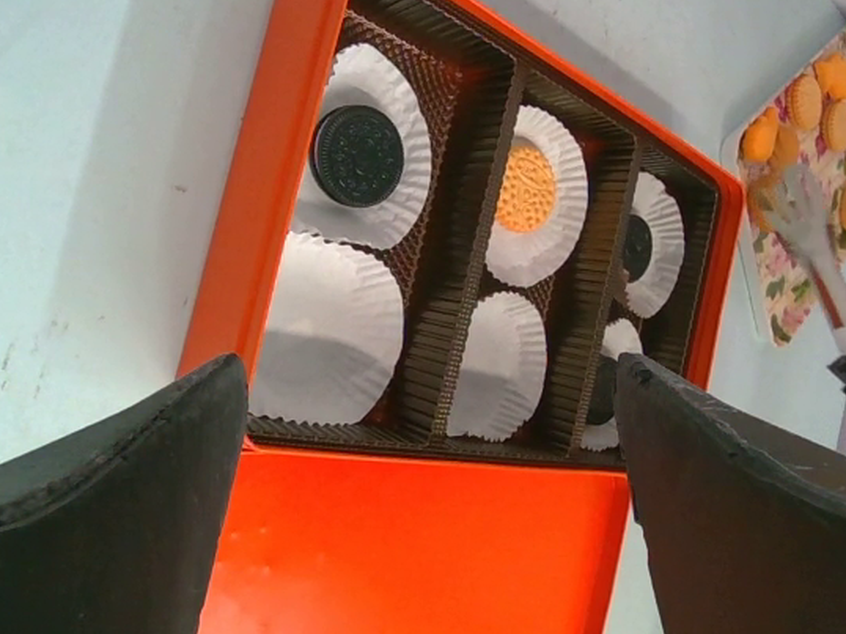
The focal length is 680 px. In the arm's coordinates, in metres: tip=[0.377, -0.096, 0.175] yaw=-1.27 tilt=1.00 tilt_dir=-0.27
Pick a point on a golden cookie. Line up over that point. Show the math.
Golden cookie: pixel (527, 199)
Going straight down, the gripper lands at: (176, 303)
Error right in the picture ≈ 0.189 m
Error up in the picture ≈ 0.044 m
Picture right, in the arm's axes = (cos(yaw), sin(yaw)) = (cos(-1.27), sin(-1.27)) = (0.296, -0.955)
Picture up, in the arm's axes = (-sin(yaw), cos(yaw)) = (0.955, 0.296)
Move = error right × picture right + error up × picture up = 0.189 × (0.296, -0.955) + 0.044 × (0.955, 0.296) = (0.098, -0.167) m
New position = tip + move = (0.377, -0.096) + (0.098, -0.167) = (0.475, -0.263) m
Distance to move = √(0.098² + (-0.167)²) = 0.194 m
Lined up before moving (within 0.02 m)? 0.194 ≥ 0.02, so no
